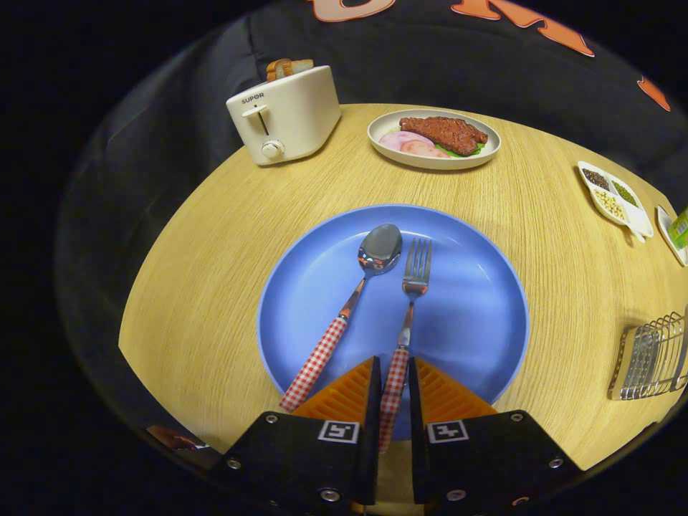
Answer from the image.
What's the 3D distance the cream toaster at x=283, y=115 to the blue plate at x=476, y=315? Answer in a sentence.
The distance is about 34.8cm.

What's the 3D distance the spoon at x=347, y=308 to the fork at x=407, y=315? Answer in a sentence.
The distance is about 4.6cm.

What's the 3D distance the surface at x=380, y=101 to the surface at x=330, y=226? Answer in a sentence.
The distance is about 58.5cm.

What's the 3D distance the surface at x=251, y=288 to the surface at x=570, y=334? Answer in a sentence.
The distance is about 31.4cm.

What's the 3D distance the surface at x=441, y=180 to the surface at x=251, y=120? Answer in a sentence.
The distance is about 27.6cm.

